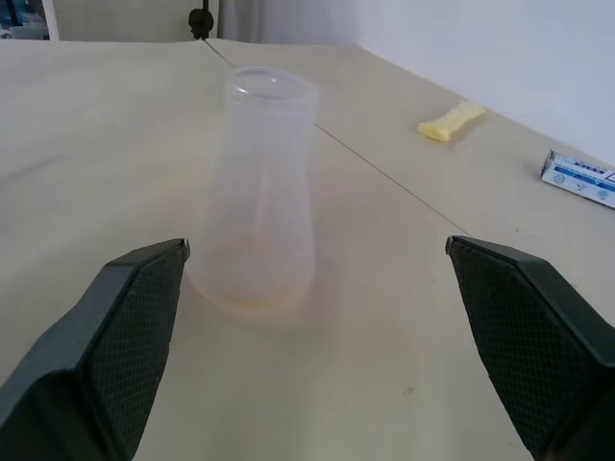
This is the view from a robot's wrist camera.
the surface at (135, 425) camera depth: 69 millimeters
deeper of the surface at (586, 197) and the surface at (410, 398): The surface at (586, 197)
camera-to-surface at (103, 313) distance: 62 millimeters
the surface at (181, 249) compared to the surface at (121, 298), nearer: The surface at (121, 298)
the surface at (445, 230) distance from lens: 365 millimeters
